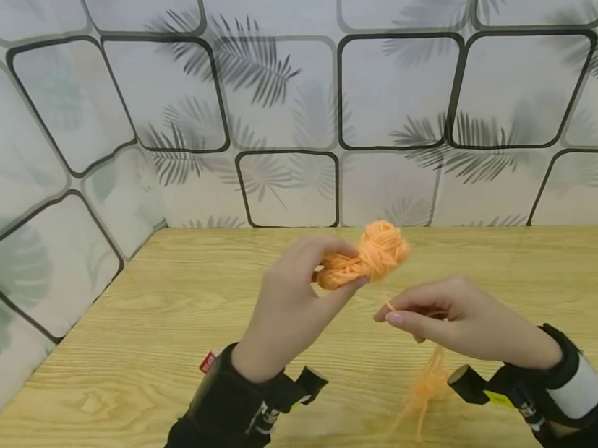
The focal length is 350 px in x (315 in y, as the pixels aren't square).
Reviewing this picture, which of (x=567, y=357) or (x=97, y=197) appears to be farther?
(x=97, y=197)

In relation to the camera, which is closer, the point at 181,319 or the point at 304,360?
the point at 304,360

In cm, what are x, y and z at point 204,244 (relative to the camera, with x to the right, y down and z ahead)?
(-18.8, 4.7, 72.1)

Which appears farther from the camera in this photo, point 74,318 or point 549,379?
point 74,318

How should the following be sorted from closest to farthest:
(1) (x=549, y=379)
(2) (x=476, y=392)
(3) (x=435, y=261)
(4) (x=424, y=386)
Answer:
1. (1) (x=549, y=379)
2. (2) (x=476, y=392)
3. (4) (x=424, y=386)
4. (3) (x=435, y=261)

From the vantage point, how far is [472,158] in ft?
2.01

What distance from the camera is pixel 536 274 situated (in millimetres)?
558

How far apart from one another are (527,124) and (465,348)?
0.51 m

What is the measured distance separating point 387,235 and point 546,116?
0.47 meters

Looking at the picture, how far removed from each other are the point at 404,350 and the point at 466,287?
0.835ft

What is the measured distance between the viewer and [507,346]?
24.0 centimetres

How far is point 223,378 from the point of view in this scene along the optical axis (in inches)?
10.26

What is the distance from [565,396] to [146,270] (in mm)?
641

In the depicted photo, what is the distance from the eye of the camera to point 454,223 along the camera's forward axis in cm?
69.3

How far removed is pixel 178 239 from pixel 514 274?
25.43 inches

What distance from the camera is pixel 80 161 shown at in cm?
58.2

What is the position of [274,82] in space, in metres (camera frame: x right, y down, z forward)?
(-0.038, -0.255, 0.574)

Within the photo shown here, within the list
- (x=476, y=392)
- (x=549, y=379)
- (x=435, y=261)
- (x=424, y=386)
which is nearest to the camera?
(x=549, y=379)

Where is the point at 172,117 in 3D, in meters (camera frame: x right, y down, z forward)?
(-0.212, -0.201, 0.619)

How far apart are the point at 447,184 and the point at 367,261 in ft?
1.44

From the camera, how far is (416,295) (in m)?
0.27

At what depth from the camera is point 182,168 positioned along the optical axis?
67.7 cm

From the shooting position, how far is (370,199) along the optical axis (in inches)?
27.18
